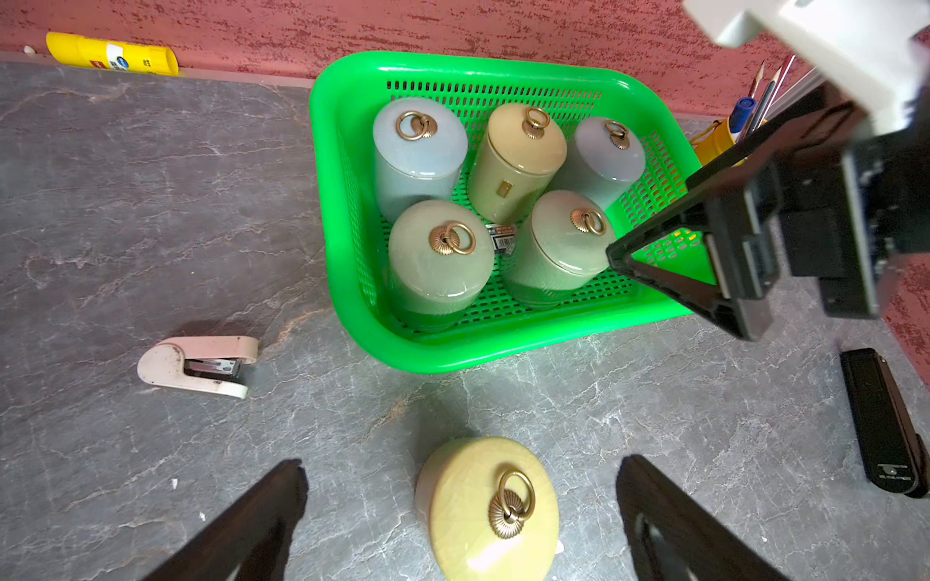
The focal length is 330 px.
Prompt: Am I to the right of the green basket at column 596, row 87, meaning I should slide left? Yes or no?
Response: No.

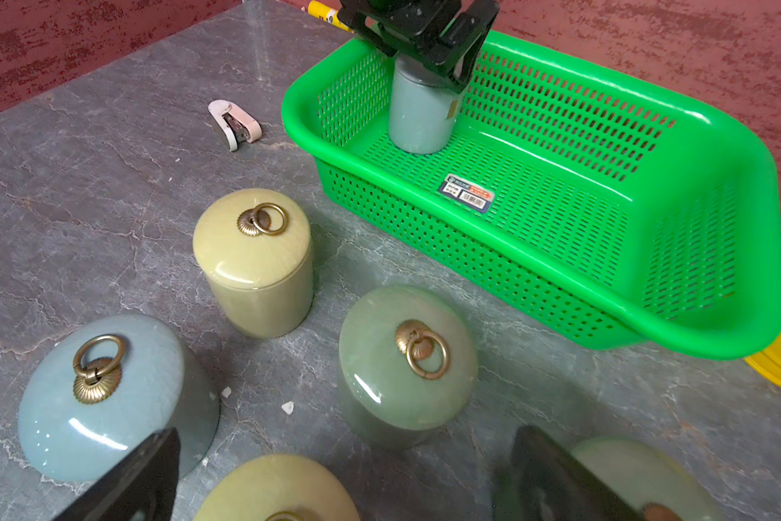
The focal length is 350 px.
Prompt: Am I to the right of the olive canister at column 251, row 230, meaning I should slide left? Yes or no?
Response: Yes.

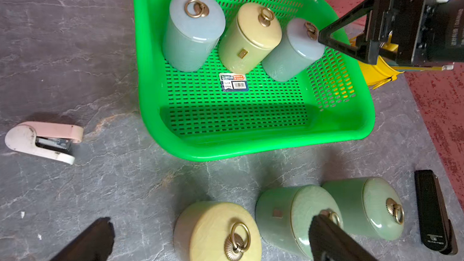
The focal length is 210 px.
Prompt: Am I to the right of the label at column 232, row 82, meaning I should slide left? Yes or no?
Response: No.

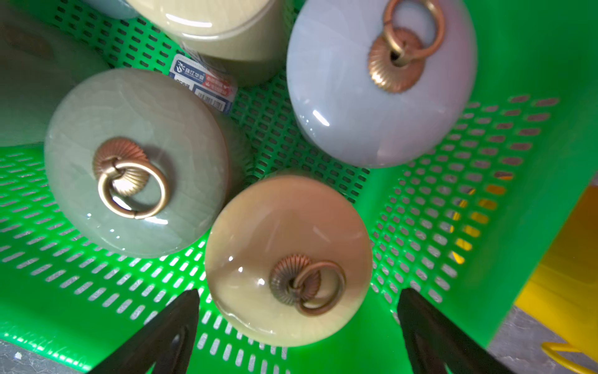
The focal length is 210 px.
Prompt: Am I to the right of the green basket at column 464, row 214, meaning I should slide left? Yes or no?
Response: No.

